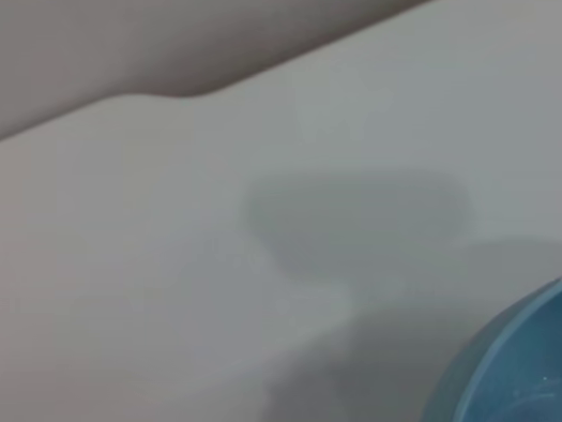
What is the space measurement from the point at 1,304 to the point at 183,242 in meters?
0.09

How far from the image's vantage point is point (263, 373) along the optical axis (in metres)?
0.29

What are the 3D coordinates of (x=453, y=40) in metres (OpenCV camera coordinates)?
(0.090, -0.090, 0.348)

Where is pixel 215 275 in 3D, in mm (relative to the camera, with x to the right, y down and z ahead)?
(-31, 31, 311)

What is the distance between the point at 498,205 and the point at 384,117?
7.1 centimetres

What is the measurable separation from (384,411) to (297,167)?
12.2 centimetres

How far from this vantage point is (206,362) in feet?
0.97

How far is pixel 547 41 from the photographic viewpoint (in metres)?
0.34

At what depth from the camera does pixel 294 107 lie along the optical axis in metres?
0.34

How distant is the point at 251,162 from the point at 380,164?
0.213ft

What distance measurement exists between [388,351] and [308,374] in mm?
36

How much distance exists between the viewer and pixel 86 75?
35.6 centimetres

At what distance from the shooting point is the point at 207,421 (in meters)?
0.28

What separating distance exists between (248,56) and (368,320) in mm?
187

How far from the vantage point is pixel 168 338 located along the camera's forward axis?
0.30 meters

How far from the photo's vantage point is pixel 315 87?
347 millimetres

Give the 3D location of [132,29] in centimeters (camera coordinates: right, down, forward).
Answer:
(-7.8, -9.6, 34.0)

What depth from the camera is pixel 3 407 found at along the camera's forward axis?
297mm
